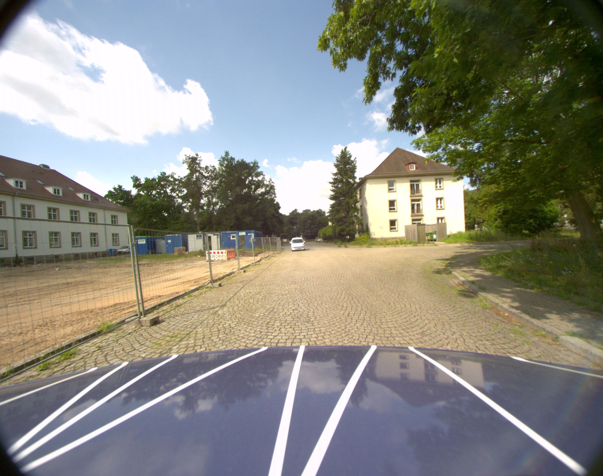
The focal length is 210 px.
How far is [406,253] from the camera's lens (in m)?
17.8

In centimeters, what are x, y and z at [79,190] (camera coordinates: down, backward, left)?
(-936, -3954, 4169)

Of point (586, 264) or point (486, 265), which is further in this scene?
point (486, 265)

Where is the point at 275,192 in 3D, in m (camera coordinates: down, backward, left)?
(-13.06, -58.21, 7.48)

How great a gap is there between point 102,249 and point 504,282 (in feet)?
180

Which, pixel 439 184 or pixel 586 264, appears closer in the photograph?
pixel 586 264

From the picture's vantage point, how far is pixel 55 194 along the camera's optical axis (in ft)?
110

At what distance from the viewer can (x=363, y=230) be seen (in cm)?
3778

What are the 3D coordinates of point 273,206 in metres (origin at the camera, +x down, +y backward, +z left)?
(-12.19, -75.22, 10.22)

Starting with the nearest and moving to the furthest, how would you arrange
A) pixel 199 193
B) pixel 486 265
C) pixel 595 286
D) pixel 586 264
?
pixel 595 286 → pixel 586 264 → pixel 486 265 → pixel 199 193

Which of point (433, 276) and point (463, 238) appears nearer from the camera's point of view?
point (433, 276)

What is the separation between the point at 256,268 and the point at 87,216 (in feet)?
140

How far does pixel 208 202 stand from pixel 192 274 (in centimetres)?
4294

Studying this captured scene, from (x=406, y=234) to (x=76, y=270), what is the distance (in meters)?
39.2

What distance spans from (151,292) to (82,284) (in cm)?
708

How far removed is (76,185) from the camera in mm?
40304

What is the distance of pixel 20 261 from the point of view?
1111 inches

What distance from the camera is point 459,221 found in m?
37.5

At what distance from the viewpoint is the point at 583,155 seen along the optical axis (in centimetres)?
476

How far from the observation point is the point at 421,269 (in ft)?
33.2

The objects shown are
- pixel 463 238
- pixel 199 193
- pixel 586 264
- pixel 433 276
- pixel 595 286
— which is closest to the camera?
pixel 595 286

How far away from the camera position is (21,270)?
21613 millimetres

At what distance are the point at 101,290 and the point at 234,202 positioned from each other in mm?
42244
